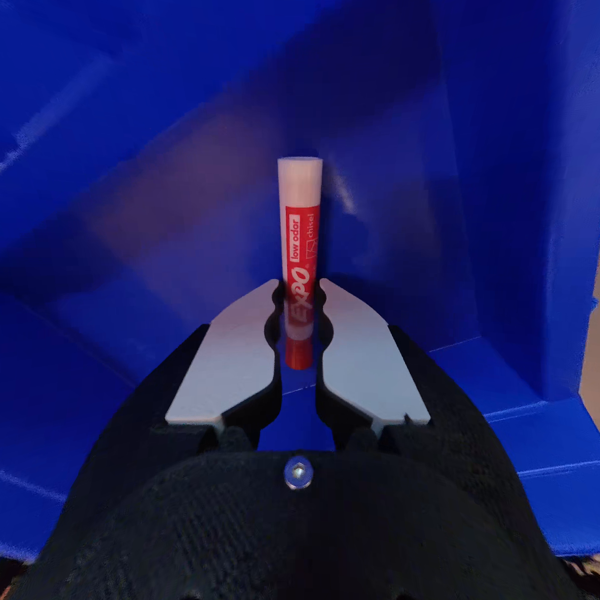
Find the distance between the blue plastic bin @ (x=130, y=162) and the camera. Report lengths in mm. 116
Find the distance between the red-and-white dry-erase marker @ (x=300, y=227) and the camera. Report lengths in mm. 110
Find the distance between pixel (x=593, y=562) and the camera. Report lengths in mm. 1382
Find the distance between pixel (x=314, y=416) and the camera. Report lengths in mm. 187
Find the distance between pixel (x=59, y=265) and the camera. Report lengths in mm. 147
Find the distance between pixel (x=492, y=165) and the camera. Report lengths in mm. 93
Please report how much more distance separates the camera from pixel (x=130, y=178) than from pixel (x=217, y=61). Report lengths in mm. 37
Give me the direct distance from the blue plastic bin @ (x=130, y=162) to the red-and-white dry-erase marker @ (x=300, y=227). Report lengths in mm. 84
